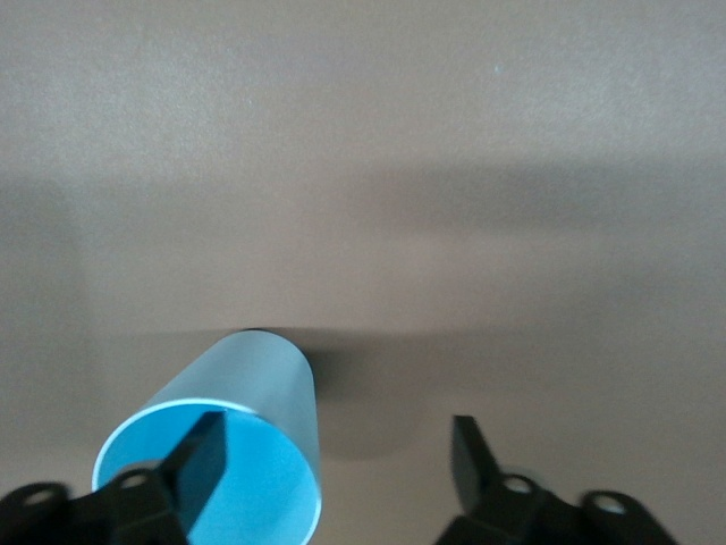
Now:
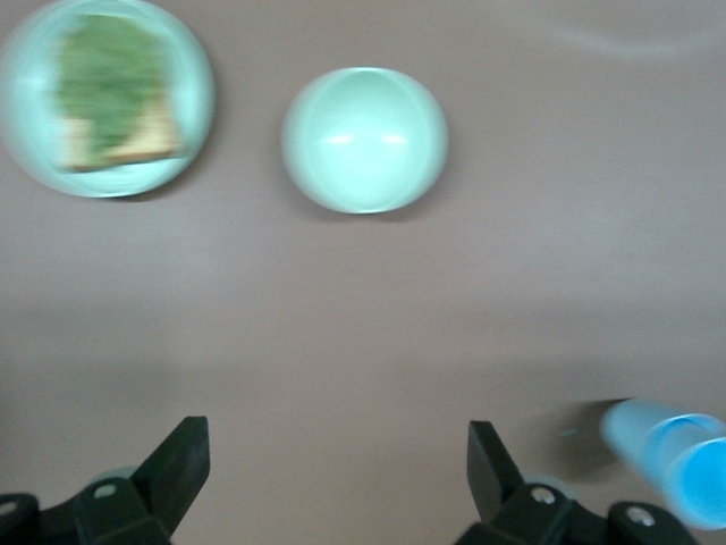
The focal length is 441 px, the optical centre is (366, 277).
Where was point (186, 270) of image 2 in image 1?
[71, 63]
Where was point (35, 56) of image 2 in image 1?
out of view
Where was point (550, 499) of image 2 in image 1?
on the gripper
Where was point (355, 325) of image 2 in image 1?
[485, 188]
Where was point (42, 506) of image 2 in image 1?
on the gripper
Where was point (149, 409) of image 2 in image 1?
[49, 379]
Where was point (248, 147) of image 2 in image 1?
out of view
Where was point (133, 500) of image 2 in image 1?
on the gripper
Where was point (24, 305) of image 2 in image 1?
out of view
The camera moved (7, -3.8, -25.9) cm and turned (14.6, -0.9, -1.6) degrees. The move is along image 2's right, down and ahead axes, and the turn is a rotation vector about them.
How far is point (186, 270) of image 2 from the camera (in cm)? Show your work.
In image 1: (71, 63)
Lens distortion: small
Corrected for the turn = (71, 63) rotated by (-14.6, 0.9, 1.6) degrees = (109, 183)
Parallax in y = 183 - 270 = -87 px
Pixels from centre = 183 - 277 = -94 px
Depth = (focal length × move down - pixels from centre × move ahead) / parallax = (441 × (-3.8) - (-94) × (-25.9)) / (-87) = (-1675.8 - 2434.6) / (-87) = -4110.4 / (-87) = 47.2 cm
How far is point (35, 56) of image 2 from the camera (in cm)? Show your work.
In image 1: out of view, so can't triangulate
Estimated depth ≈ 44.3 cm
